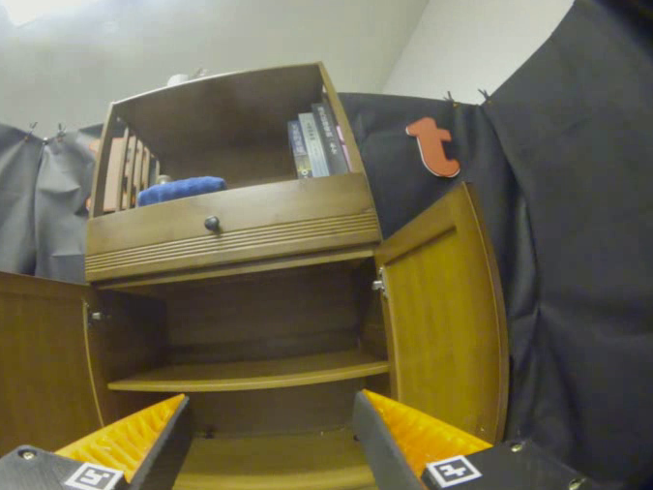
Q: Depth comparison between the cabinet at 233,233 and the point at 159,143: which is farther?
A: The point at 159,143 is deeper.
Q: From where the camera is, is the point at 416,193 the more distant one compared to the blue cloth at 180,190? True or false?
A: True.
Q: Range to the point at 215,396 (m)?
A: Close to 0.777 m.
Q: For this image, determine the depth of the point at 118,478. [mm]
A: Maybe 47 mm.
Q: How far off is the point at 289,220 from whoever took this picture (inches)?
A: The point at 289,220 sits about 20.2 in away.
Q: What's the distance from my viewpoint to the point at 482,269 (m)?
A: Approximately 0.248 m.
